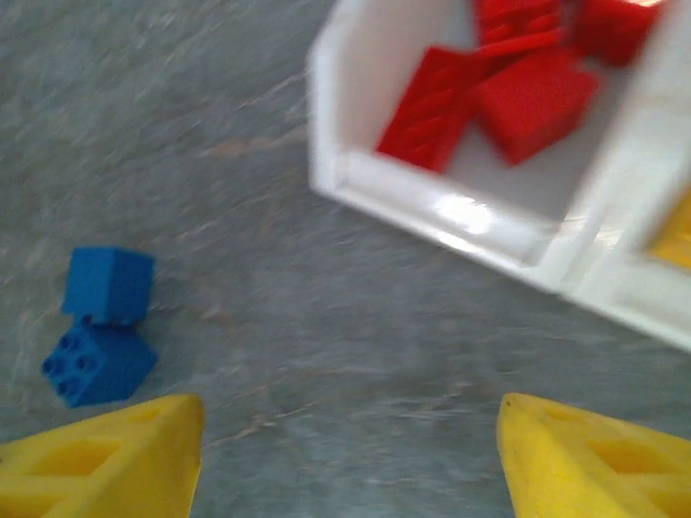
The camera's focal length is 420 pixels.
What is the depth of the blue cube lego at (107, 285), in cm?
23.2
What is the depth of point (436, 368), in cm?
20.1
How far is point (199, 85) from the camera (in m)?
0.282
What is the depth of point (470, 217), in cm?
17.0
